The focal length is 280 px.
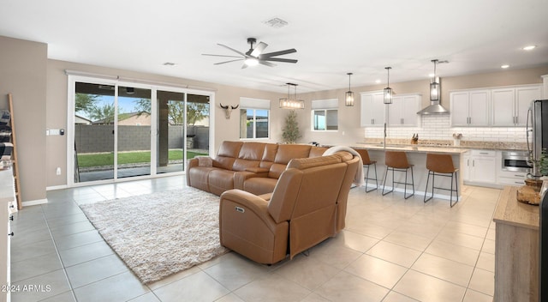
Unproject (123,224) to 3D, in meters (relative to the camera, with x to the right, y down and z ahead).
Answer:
(-1.96, 0.95, 3.62)

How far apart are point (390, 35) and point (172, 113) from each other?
5.68 metres

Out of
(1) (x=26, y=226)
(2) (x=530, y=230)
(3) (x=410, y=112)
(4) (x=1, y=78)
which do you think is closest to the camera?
(2) (x=530, y=230)

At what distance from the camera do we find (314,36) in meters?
4.24

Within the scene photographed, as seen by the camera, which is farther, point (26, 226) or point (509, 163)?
point (509, 163)

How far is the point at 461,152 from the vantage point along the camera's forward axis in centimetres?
505

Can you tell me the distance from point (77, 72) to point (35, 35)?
1.66m

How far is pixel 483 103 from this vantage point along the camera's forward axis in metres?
6.49

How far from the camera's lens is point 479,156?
21.0 ft

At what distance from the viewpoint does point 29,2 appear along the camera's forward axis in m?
3.18

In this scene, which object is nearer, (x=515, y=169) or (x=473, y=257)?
(x=473, y=257)

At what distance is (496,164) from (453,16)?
4.30 metres

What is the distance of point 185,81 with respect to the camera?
7699 mm

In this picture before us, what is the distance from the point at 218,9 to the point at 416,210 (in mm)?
4166

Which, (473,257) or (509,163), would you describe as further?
(509,163)

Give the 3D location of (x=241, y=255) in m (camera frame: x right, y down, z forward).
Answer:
(-0.33, 1.06, 2.82)

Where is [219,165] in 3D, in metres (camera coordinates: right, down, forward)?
(-1.19, 0.31, 6.09)

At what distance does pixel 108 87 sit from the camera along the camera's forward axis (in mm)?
6453

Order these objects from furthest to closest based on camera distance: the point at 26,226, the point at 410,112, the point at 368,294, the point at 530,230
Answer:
the point at 410,112
the point at 26,226
the point at 368,294
the point at 530,230

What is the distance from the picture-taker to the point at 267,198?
2977 millimetres

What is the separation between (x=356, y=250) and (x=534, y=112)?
2.66 m

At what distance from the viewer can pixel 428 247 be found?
10.1 ft

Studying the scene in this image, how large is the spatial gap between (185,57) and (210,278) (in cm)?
446
